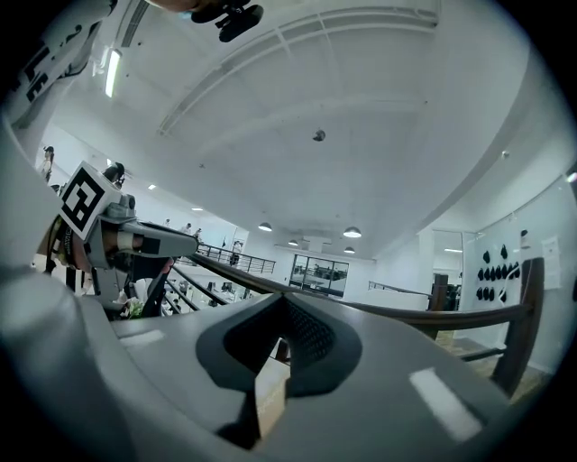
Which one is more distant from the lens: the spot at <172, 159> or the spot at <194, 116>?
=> It would be the spot at <172, 159>.
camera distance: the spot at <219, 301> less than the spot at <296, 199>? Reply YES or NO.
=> YES
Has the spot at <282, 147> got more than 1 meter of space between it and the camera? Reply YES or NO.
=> YES
